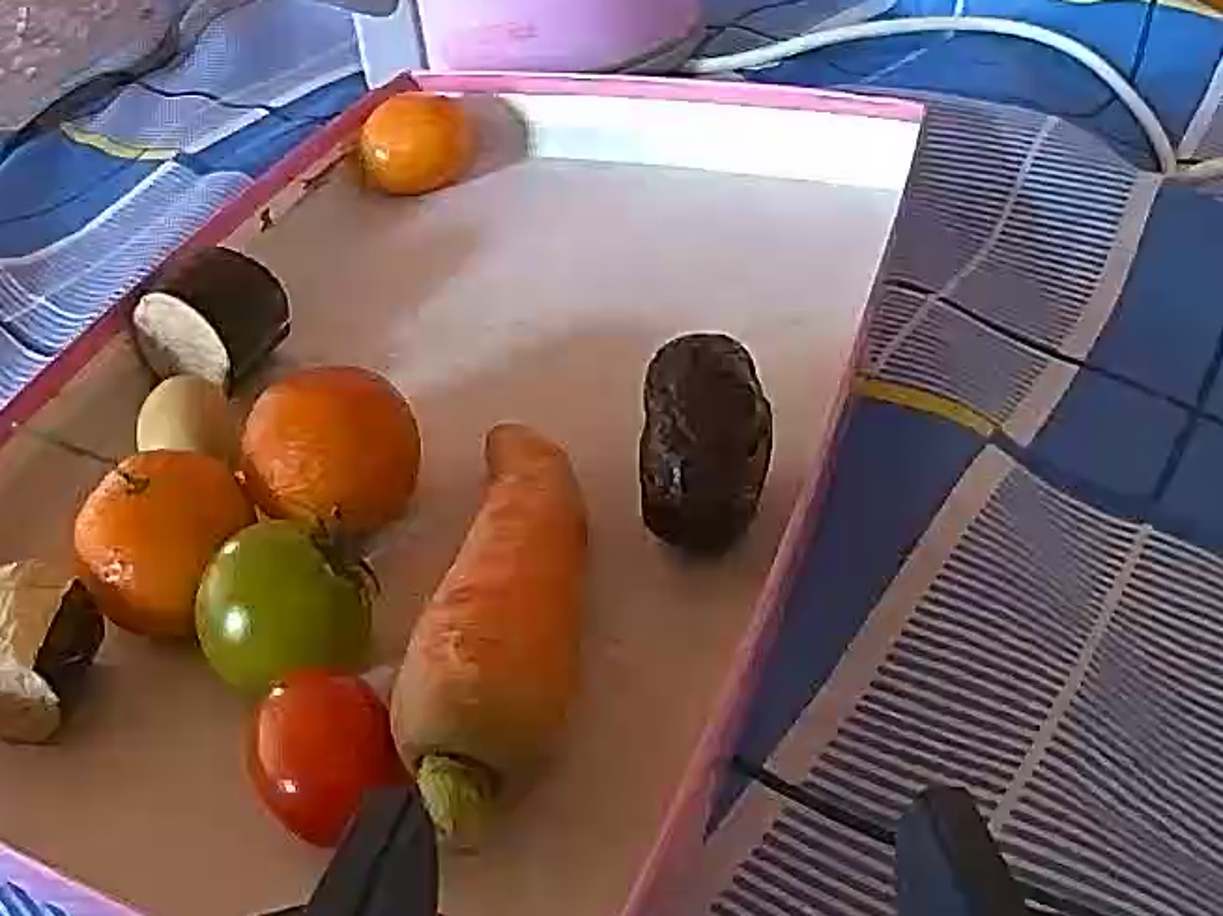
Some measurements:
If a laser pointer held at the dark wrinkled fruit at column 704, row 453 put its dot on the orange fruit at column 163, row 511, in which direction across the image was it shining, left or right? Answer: Left
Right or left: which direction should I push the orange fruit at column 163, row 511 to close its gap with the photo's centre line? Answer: Right
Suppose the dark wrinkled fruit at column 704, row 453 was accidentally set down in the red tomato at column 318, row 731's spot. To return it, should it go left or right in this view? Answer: Right
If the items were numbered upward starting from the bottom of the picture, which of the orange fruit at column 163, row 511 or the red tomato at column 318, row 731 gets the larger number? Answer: The orange fruit
